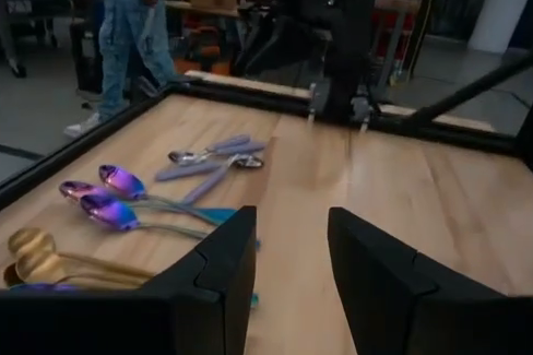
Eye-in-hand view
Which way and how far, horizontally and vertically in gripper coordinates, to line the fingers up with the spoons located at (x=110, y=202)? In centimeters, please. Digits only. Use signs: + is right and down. [-18.4, 11.9]
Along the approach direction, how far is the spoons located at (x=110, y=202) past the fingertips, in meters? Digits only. 0.259
